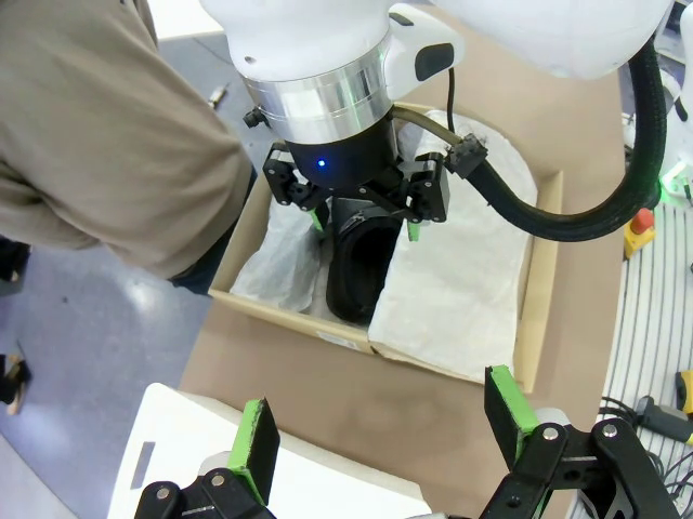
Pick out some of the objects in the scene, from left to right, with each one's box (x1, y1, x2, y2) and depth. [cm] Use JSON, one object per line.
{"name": "black shoe", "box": [0, 237, 30, 283], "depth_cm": 194.5}
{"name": "black shoe", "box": [4, 356, 31, 415], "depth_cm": 175.0}
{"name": "cardboard shoe box", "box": [210, 161, 563, 392], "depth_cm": 49.7}
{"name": "white packing paper", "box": [231, 199, 321, 311], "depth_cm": 50.3}
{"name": "black shoe", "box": [326, 199, 402, 324], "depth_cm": 49.8}
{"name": "white packing paper", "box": [368, 116, 537, 382], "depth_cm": 45.6}
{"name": "red emergency stop button", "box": [630, 209, 655, 235], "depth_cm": 55.5}

